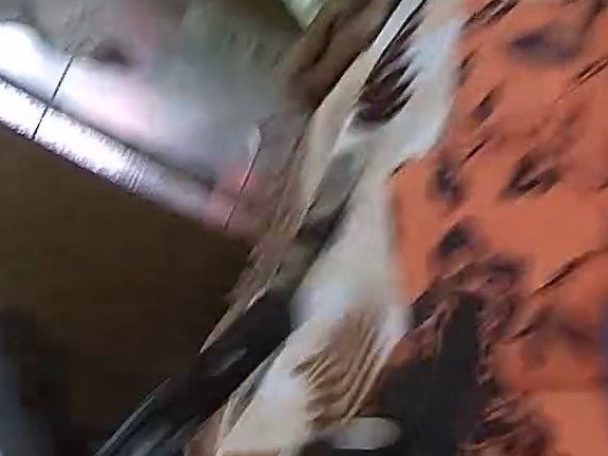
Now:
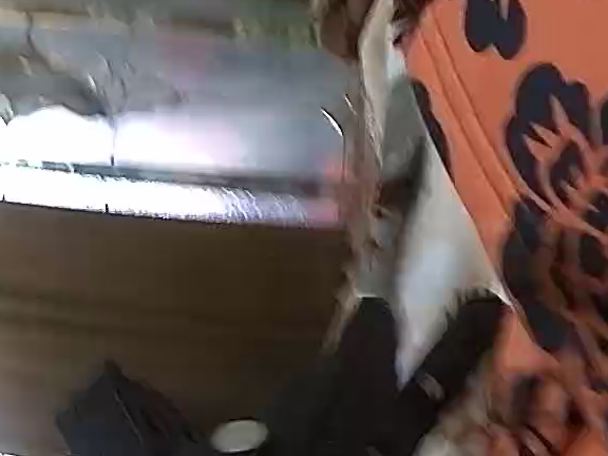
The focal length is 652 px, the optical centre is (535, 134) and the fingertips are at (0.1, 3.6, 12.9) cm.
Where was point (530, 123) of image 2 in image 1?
[452, 247]
